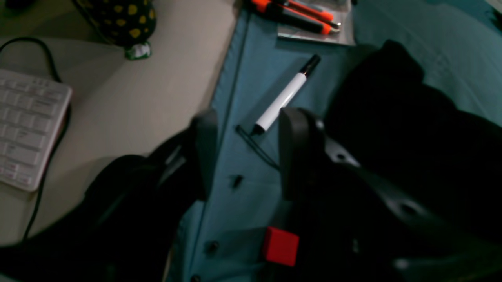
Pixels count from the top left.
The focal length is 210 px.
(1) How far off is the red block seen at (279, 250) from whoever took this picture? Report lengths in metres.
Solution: 0.220 m
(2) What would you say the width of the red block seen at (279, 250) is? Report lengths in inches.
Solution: 1.4 in
